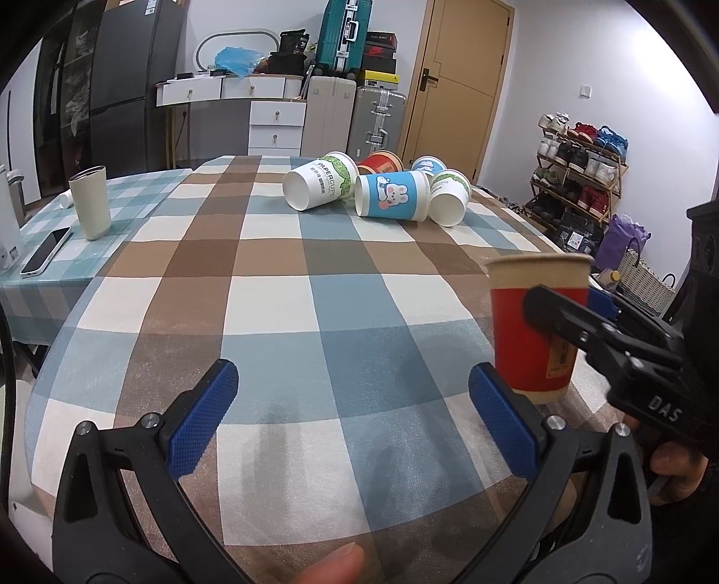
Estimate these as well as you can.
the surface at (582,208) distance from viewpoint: 1259 millimeters.
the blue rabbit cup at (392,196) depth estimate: 324 millimeters.
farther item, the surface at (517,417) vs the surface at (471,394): The surface at (471,394).
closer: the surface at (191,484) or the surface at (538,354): The surface at (191,484).
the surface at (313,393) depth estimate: 147 millimeters.
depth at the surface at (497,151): 2306 millimeters.
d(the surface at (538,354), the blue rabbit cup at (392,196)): 252 millimeters.
